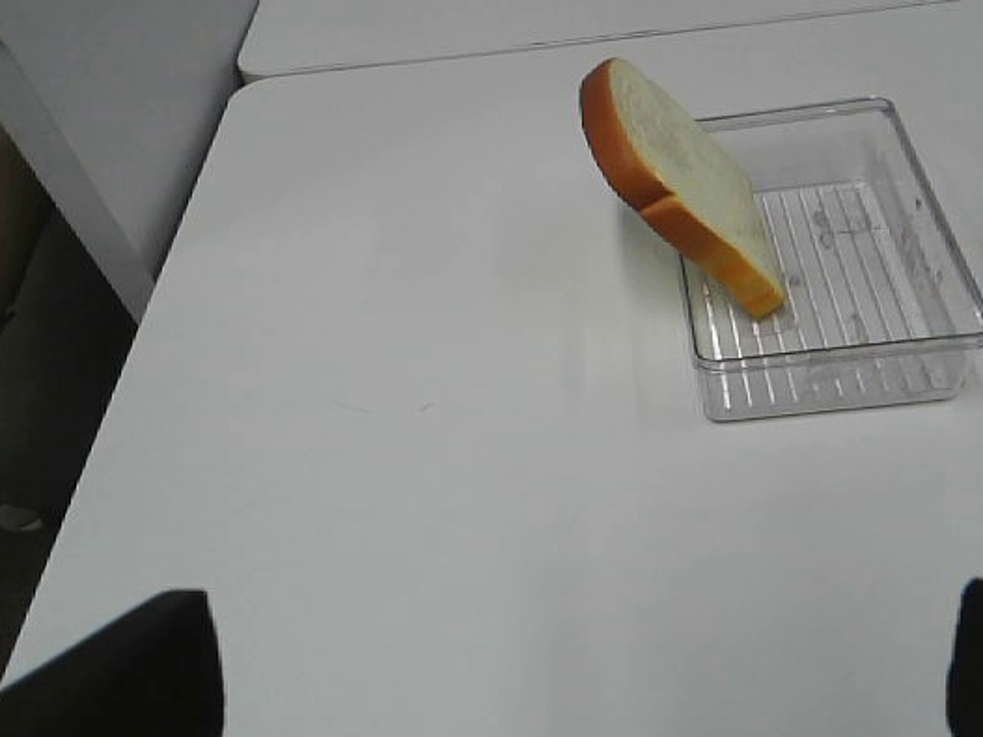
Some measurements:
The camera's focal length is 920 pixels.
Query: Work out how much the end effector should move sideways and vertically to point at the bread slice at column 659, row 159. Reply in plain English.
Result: 4.0 cm to the right and 2.7 cm up, then it's aligned.
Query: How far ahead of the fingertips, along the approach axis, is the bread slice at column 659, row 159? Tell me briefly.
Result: Around 34.4 cm to go.
